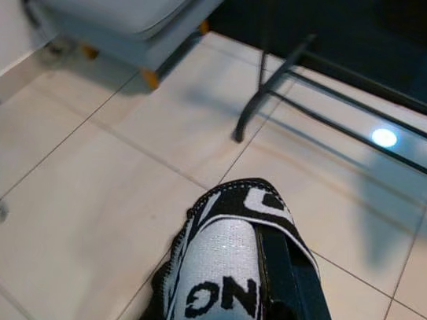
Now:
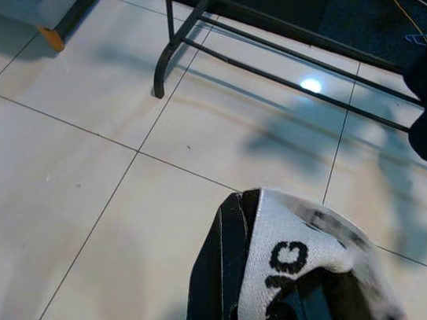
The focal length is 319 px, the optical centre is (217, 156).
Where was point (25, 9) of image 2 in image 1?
[134, 54]
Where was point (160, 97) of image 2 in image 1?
[240, 141]
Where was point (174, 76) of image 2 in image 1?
[255, 123]
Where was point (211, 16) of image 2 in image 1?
[297, 69]
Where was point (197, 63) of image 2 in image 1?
[279, 113]
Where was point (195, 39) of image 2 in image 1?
[279, 89]
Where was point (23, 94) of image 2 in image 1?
[118, 125]
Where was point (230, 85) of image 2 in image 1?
[309, 138]
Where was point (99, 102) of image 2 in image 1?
[182, 140]
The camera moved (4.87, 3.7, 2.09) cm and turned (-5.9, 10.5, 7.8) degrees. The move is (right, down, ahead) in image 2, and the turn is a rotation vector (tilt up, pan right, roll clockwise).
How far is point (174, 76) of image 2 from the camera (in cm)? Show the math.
In image 1: (255, 123)
Lens distortion: small
With the camera's turn undone = (255, 123) rotated by (5.9, -10.5, -7.8) degrees = (189, 89)
Parallax in x = 189 - 174 = 15 px
Pixels from centre = 189 - 217 = -28 px
Depth = (focal length * move right - pixels from centre * move ahead) / parallax = (319 * 4.87 - (-28) * 2.09) / 15 = (1553.53 - (-58.52)) / 15 = 1612.05 / 15 = 107.5 cm
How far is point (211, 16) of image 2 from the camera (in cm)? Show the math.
In image 1: (297, 69)
Lens distortion: small
With the camera's turn undone = (297, 69) rotated by (5.9, -10.5, -7.8) degrees = (224, 29)
Parallax in x = 224 - 211 = 13 px
Pixels from centre = 224 - 217 = 7 px
Depth = (focal length * move right - pixels from centre * move ahead) / parallax = (319 * 4.87 - 7 * 2.09) / 13 = (1553.53 - 14.63) / 13 = 1538.9 / 13 = 118.4 cm
